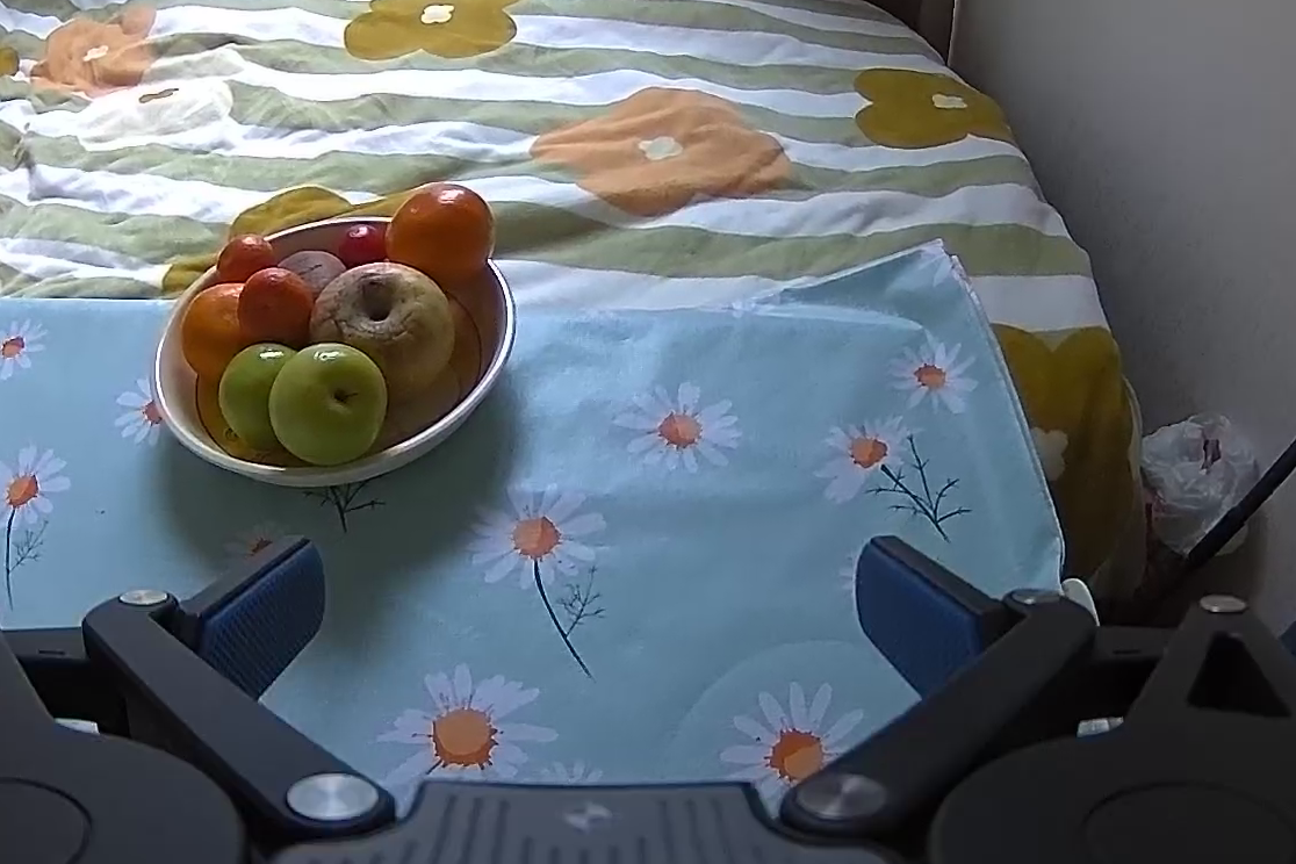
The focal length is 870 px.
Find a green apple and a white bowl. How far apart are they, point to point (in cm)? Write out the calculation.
Green apple: at (325, 395), depth ≈ 36.4 cm
White bowl: at (492, 332), depth ≈ 46.4 cm
Gap in the image plane ≈ 6.9 cm
Depth gap = 46.4 − 36.4 = 10.0 cm
Total distance = √(gap in the image plane² + depth gap²) = √(6.9² + 10.0²) = 12.1 cm
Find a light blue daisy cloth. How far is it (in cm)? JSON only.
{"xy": [609, 583], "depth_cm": 37.8}
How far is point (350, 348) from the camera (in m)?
0.378
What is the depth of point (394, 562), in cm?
38.4
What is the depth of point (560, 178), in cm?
92.6
